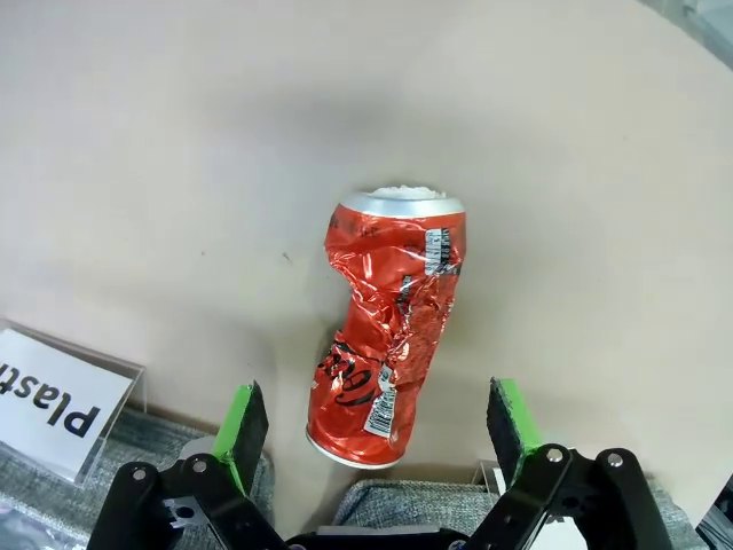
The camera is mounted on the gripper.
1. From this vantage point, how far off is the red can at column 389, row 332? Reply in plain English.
In this image, the depth of the red can at column 389, row 332 is roughly 6.8 inches.
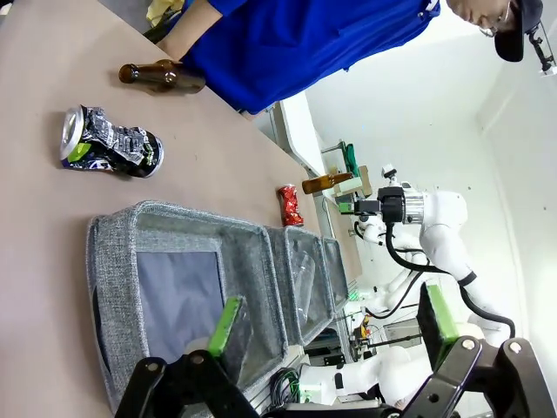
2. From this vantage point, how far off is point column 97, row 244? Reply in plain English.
In this image, the depth of point column 97, row 244 is roughly 10.0 inches.
